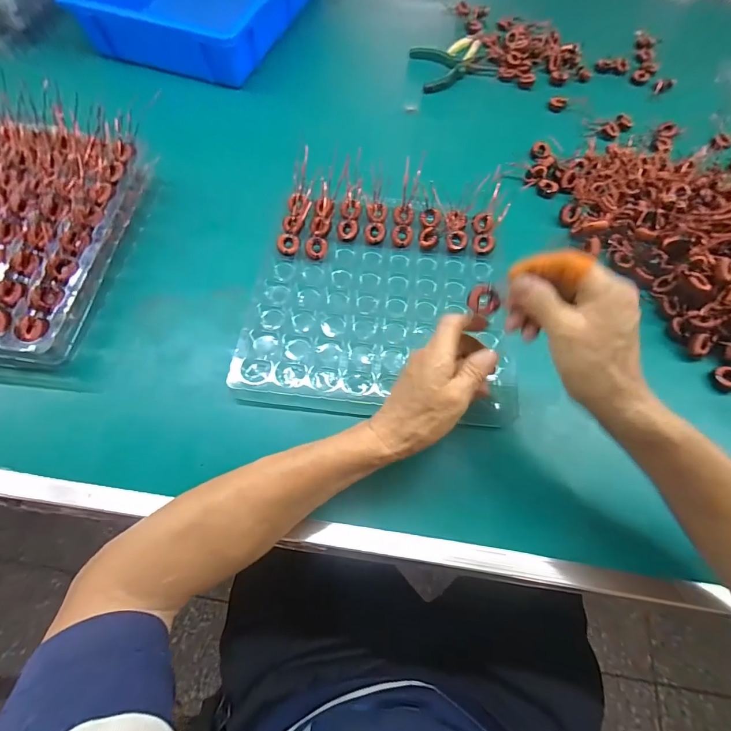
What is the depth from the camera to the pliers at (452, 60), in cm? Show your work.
Edge pixels: (422, 90), (496, 68)
Real size across the line of sight ≈ 13.7 cm
Size in the image = √((496 - 422)² + (90 - 68)²) = 77 px
Focal length ≈ 370 px
Depth = focal length · real size / size in the image = 370 · 13.7 / 77 = 65.8 cm
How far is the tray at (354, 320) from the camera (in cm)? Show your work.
Edge pixels: (226, 376), (515, 376)
Real size across the line of sight ≈ 32.8 cm
Size in the image = 515 - 226 = 289 px
Depth = focal length · real size / size in the image = 370 · 32.8 / 289 = 42.0 cm
